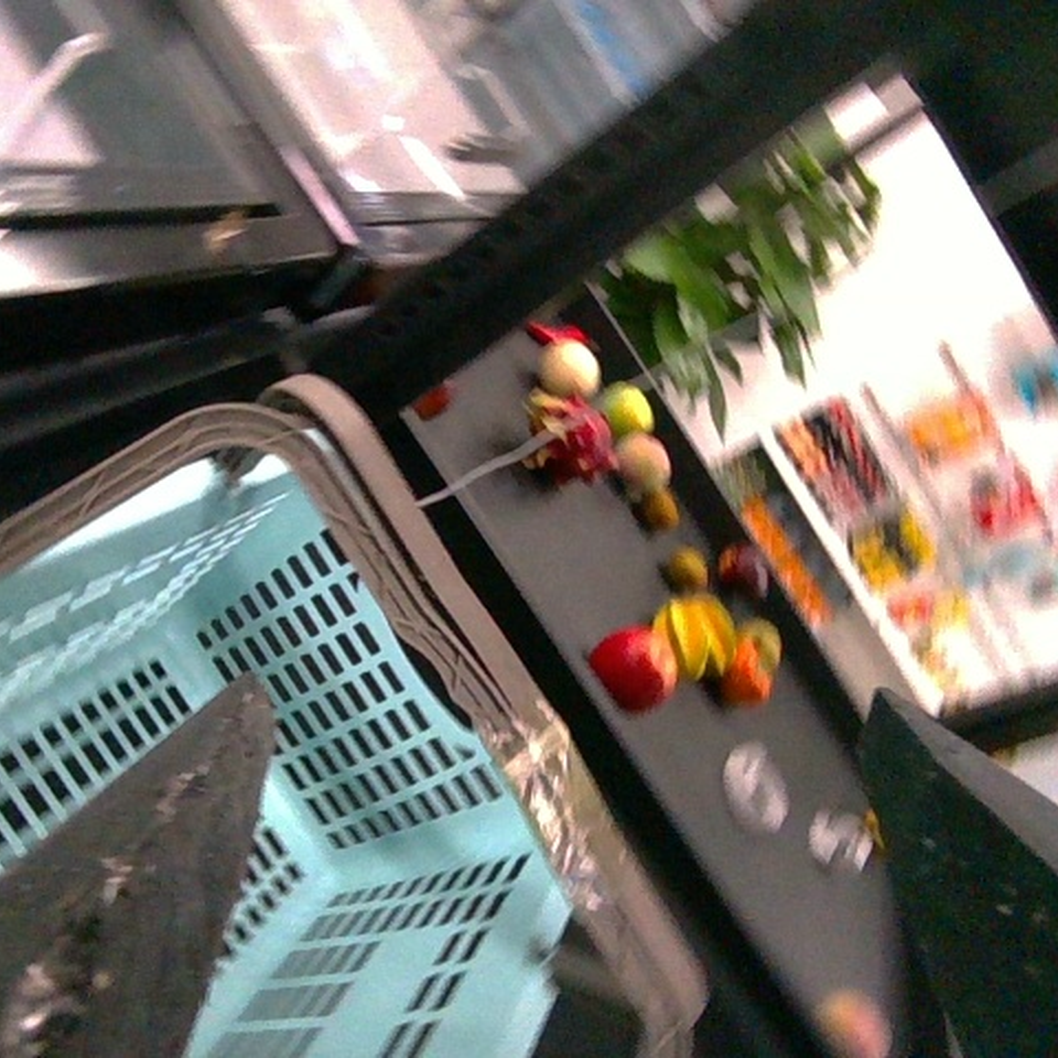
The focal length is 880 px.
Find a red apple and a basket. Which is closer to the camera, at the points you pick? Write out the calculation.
Red apple: pixel (635, 662), depth ≈ 98.0 cm
Basket: pixel (435, 836), depth ≈ 55.4 cm
Comparison: 55.4 < 98.0
Closer to the camera: basket
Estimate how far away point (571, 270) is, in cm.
66.0
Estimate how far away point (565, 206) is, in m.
0.617
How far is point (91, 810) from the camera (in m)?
0.076
